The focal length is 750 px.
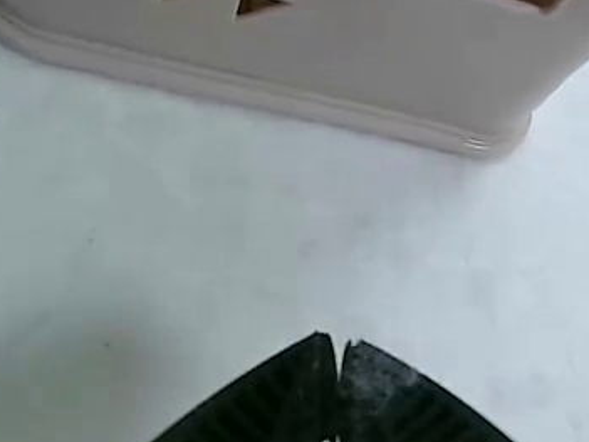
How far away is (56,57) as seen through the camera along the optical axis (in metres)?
0.20

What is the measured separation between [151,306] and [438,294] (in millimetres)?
73

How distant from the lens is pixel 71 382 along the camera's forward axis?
16.9cm

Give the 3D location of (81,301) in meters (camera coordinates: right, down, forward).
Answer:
(-0.047, 0.018, 0.177)

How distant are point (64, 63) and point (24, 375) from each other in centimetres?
7.8

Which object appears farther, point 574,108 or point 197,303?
point 574,108

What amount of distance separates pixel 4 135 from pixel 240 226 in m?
0.06

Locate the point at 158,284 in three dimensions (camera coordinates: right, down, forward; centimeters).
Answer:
(-3.2, 1.5, 18.3)

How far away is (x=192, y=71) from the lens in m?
0.20

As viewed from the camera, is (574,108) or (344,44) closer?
(344,44)

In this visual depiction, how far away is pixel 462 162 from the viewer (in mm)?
217

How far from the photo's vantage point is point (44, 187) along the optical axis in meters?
0.19

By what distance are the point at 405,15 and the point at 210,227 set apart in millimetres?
69

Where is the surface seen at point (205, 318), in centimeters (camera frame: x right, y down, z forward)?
(-2.1, 2.3, 18.1)

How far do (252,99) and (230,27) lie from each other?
2.5cm

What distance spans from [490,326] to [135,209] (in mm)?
95

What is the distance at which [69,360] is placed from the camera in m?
0.17

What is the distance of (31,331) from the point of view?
0.564ft

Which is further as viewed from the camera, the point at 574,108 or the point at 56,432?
the point at 574,108

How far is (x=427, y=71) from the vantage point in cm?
18.6

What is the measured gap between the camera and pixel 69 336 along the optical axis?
173 millimetres
